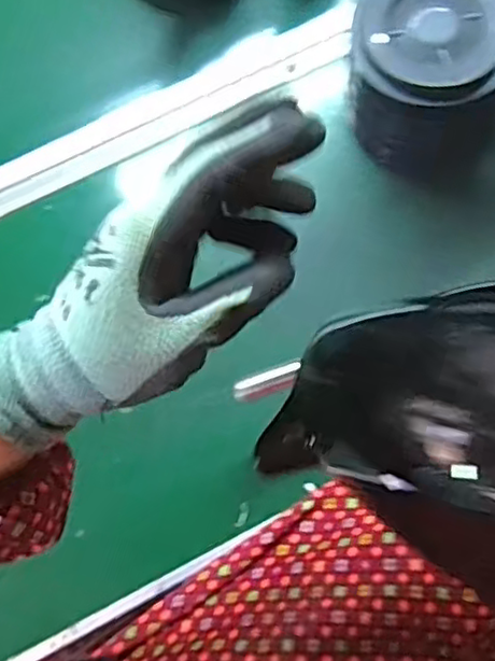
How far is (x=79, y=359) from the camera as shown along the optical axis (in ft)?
0.978

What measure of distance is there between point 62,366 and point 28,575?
14.02 inches

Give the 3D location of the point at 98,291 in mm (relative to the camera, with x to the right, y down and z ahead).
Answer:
(-59, -17, 294)

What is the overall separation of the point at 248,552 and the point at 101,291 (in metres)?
0.272

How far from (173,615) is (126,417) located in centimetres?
16.5

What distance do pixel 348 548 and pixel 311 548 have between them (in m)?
0.029

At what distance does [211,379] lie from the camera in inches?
24.26

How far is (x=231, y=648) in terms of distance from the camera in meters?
0.462

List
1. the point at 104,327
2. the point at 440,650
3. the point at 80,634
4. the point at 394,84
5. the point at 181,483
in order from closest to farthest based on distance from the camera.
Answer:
the point at 104,327
the point at 440,650
the point at 394,84
the point at 80,634
the point at 181,483

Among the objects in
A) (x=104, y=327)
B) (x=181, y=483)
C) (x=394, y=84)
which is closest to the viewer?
(x=104, y=327)

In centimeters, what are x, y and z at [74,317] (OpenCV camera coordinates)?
(-6.9, -0.7, 29.8)

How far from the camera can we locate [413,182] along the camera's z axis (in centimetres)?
59.1

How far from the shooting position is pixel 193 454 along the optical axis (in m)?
0.622

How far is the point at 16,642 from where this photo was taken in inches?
23.50

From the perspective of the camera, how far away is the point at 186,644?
0.485 meters

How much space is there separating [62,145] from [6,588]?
36.4cm

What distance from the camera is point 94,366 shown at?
298mm

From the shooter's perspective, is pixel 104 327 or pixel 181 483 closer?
pixel 104 327

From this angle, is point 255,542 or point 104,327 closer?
point 104,327

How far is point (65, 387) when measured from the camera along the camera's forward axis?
30.4cm

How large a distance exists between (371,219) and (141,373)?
14.14 inches

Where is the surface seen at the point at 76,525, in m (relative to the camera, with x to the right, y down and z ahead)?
(-0.133, 0.152, 0.600)

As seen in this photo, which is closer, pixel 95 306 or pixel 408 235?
pixel 95 306
